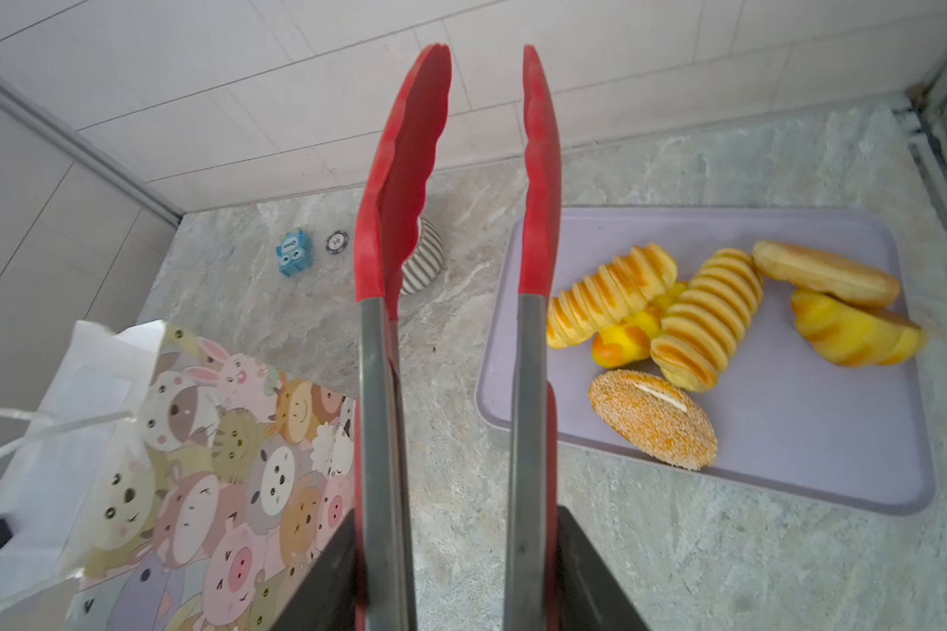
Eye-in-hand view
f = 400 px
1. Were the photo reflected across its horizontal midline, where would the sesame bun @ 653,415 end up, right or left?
Right
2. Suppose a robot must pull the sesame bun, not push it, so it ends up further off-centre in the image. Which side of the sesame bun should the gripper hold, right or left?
Right
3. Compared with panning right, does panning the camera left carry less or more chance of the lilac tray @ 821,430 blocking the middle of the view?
Less
